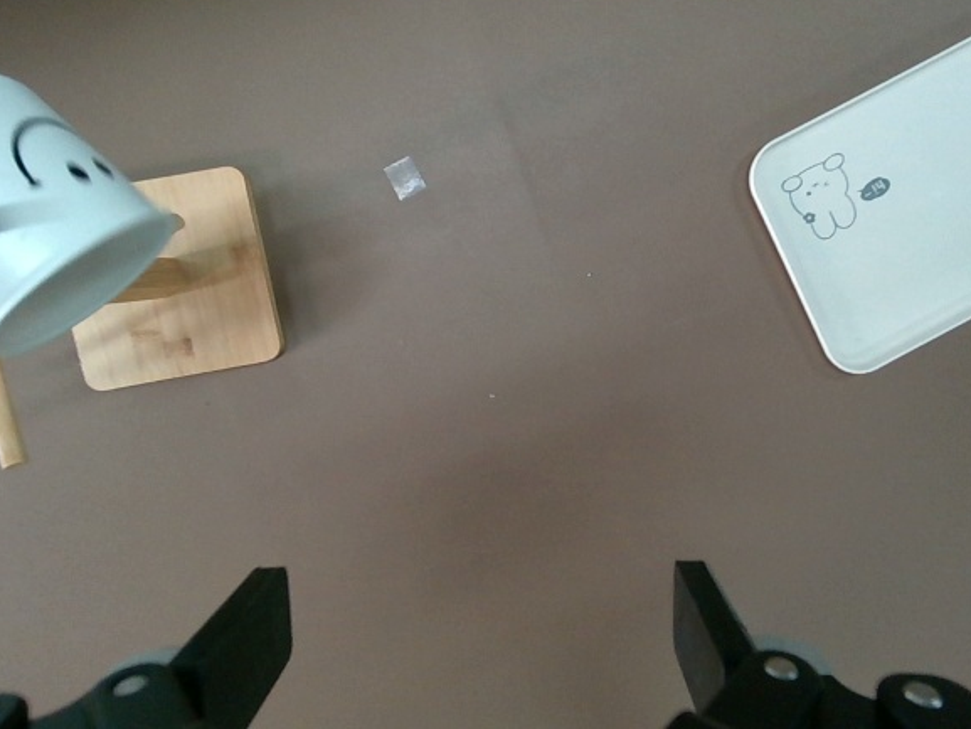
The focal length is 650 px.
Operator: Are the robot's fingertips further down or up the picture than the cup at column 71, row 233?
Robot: down
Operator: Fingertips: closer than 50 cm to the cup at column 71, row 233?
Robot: yep
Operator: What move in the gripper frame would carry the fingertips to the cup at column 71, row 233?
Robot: left by 17.1 cm, up by 9.3 cm, forward by 10.1 cm
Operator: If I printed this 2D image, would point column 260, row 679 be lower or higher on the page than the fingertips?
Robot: lower
